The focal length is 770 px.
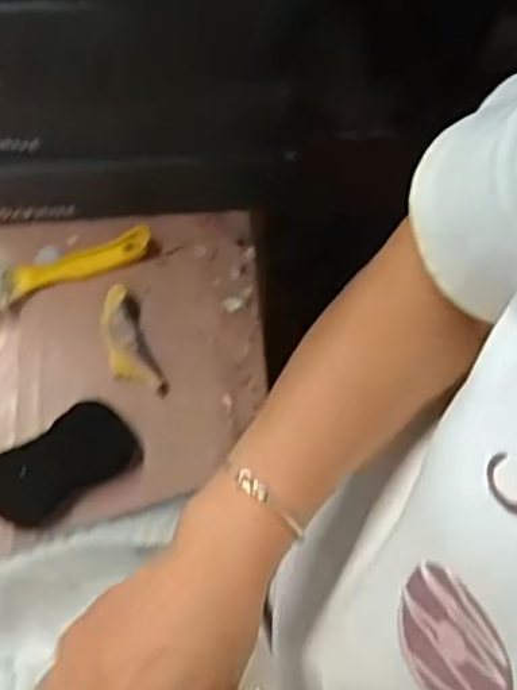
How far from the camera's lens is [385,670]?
332 mm

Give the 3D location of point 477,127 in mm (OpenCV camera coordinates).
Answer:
(101, -102, 360)

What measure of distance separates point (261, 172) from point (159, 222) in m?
0.111

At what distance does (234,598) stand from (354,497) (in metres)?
0.113

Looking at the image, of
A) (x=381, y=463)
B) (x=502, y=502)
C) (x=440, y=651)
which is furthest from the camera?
(x=381, y=463)

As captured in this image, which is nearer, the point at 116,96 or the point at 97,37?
the point at 97,37

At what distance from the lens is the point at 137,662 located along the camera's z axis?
1.143ft

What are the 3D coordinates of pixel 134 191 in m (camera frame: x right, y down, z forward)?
(-0.119, -0.147, 0.708)

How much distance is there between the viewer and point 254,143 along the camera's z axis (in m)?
0.663

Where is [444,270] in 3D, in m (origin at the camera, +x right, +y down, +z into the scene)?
(0.087, -0.036, 0.370)

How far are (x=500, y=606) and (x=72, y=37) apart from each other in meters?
0.440

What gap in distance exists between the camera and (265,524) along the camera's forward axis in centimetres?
37.4

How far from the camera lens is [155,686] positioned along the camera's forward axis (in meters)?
0.343

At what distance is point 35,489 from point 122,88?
33.3cm

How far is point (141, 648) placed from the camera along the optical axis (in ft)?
1.151

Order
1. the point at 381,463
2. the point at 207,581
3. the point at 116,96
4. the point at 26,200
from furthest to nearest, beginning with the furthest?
1. the point at 26,200
2. the point at 116,96
3. the point at 381,463
4. the point at 207,581

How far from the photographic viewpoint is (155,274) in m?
0.720

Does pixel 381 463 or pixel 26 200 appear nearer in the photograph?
pixel 381 463

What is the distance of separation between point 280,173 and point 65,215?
21.5 cm

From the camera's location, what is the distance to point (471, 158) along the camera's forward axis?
346 millimetres

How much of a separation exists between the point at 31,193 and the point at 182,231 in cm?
14.7

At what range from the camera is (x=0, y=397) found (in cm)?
66.7

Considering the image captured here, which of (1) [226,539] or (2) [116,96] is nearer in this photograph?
(1) [226,539]
